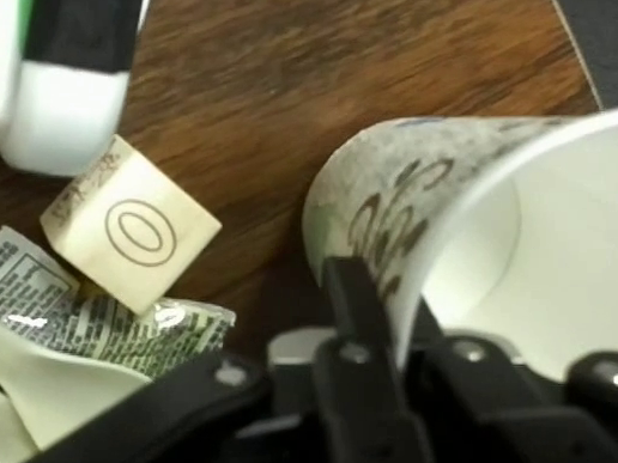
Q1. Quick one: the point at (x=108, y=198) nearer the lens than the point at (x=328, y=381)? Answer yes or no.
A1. no

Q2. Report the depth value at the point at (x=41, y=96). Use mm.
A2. Roughly 168mm from the viewpoint.

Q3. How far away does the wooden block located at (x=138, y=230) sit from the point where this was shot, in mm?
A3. Roughly 217mm.

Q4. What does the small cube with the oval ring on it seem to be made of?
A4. Light-coloured wood

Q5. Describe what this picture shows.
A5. A black robot gripper is at the rim of a white patterned cup lying on its side on a dark wood-grain surface, with a small wooden cube, a shiny printed wrapper and some white objects to the left.

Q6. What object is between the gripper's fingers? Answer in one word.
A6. Cup

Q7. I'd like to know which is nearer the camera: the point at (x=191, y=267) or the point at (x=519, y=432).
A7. That's the point at (x=519, y=432).

